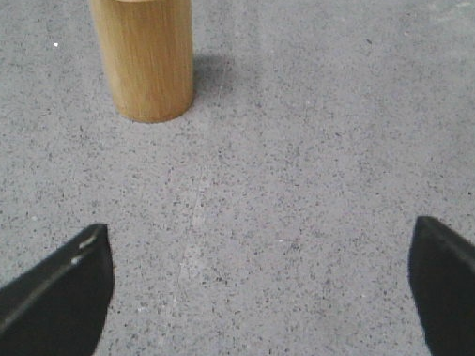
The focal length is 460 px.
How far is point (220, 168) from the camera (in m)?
0.405
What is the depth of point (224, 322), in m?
0.310
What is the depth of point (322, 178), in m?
0.405
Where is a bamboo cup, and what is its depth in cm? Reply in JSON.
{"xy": [143, 26], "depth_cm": 36.2}
